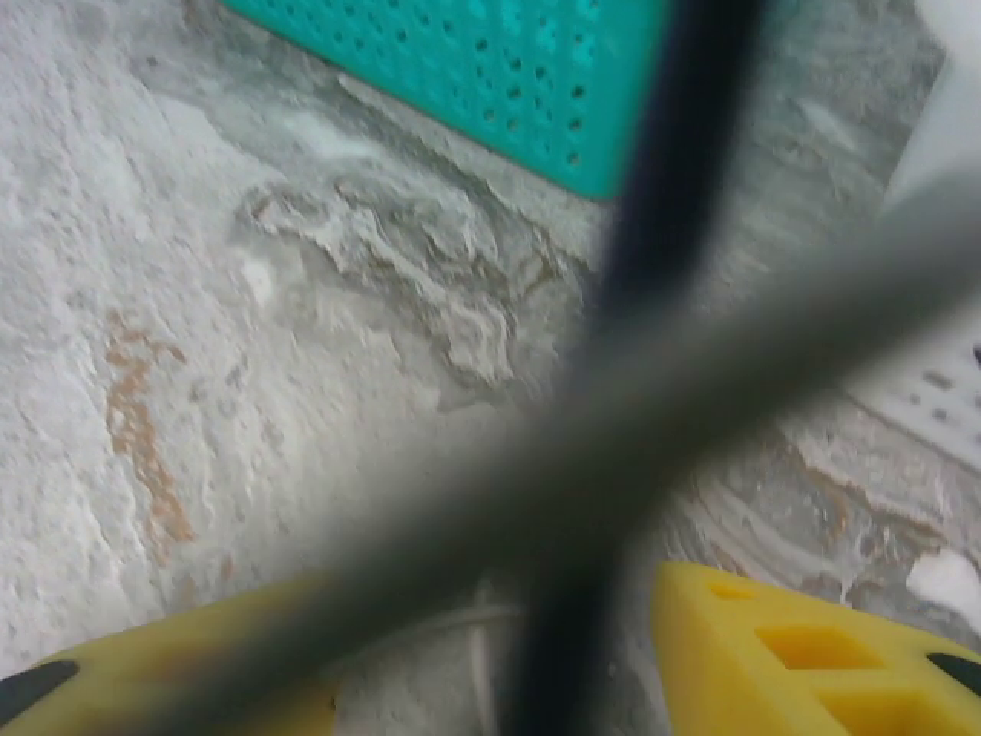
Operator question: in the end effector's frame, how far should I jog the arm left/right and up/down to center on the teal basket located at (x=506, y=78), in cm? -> Move the gripper 0.3cm to the right and 7.4cm up.
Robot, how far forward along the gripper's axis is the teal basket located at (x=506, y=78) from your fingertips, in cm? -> Roughly 12.1cm ahead of the tips.
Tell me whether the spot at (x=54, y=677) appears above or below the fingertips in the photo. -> In the photo, the spot at (x=54, y=677) is below the fingertips.
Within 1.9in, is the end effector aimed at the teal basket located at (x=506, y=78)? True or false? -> False.
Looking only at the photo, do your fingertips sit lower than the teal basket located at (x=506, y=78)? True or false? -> True.
